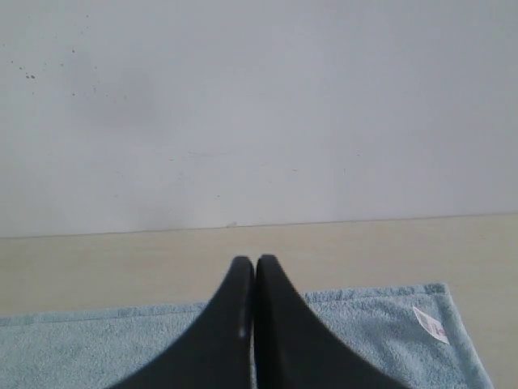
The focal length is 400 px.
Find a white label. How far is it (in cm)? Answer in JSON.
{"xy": [430, 323], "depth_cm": 47.3}
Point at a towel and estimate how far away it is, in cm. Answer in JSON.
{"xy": [364, 332], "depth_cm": 47.7}
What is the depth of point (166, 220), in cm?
76.0
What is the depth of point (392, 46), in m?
0.539
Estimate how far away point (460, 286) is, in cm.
51.7
